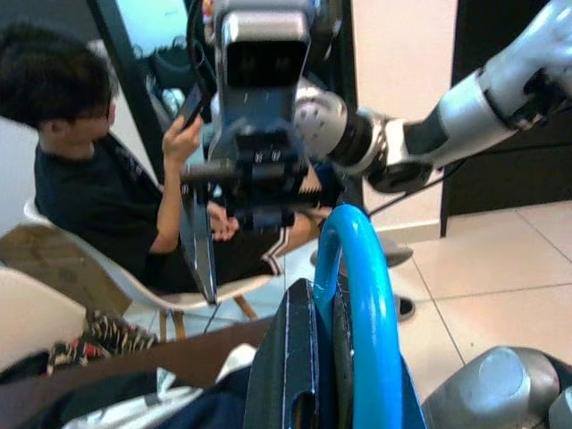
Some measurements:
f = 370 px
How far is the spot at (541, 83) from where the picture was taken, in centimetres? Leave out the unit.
25.8
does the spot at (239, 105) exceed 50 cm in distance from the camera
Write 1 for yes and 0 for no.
0
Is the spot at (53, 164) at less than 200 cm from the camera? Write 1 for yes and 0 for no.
1
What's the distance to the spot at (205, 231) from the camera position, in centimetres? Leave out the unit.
22.9
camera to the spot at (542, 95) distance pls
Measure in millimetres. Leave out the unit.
263
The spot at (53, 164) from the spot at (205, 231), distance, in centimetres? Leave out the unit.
76.8
